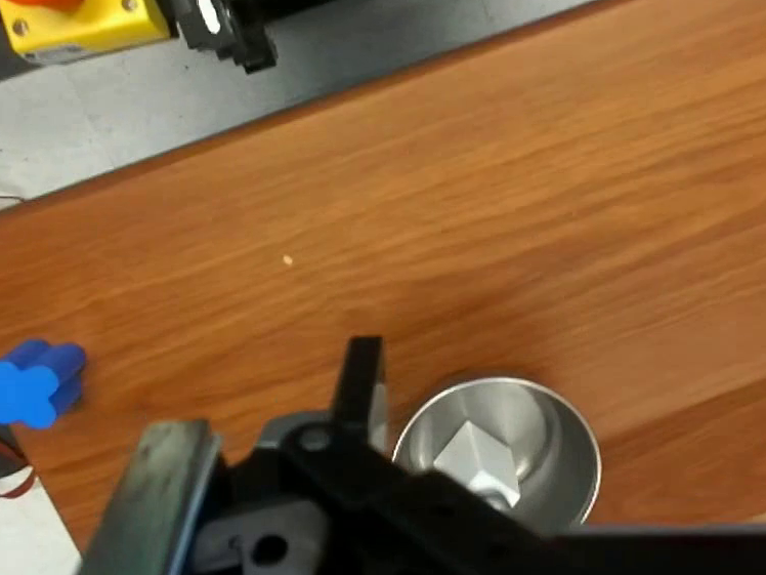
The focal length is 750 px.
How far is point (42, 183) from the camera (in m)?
1.094
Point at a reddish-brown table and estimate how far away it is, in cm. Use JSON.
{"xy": [540, 178], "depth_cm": 43.2}
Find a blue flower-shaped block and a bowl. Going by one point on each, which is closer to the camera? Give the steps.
Blue flower-shaped block: at (33, 385), depth ~ 39.6 cm
Bowl: at (563, 459), depth ~ 45.7 cm
Depths: 39.6 < 45.7
Closer: blue flower-shaped block
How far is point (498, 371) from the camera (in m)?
0.458
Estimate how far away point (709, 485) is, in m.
0.487
